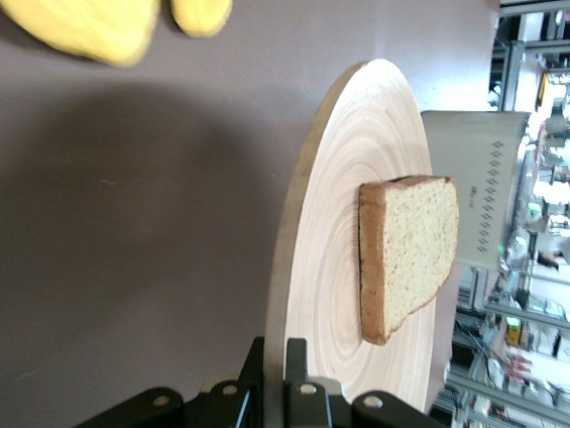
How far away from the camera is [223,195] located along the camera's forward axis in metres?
0.324

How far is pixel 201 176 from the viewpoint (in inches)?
11.91

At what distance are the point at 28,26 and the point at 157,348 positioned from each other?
21.5cm

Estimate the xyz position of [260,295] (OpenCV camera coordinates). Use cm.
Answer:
(-2.4, 8.0, 38.5)

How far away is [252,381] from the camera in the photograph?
0.125 meters

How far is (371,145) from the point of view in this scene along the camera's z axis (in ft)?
0.836

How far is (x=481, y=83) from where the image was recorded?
1.063 metres

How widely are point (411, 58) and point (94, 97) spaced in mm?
520

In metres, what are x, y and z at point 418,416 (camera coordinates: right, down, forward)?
(0.035, 0.054, 0.100)

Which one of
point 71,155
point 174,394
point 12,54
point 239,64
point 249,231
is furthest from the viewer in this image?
point 249,231

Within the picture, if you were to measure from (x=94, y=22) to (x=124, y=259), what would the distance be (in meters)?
0.139

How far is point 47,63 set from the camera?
0.208m

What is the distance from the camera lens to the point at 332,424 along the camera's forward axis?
0.337 ft

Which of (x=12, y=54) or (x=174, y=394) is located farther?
(x=12, y=54)

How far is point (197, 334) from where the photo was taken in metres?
0.322

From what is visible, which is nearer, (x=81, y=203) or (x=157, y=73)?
(x=81, y=203)

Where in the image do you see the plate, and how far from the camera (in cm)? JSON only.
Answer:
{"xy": [320, 232], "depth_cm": 20.8}

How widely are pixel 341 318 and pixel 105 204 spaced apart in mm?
162
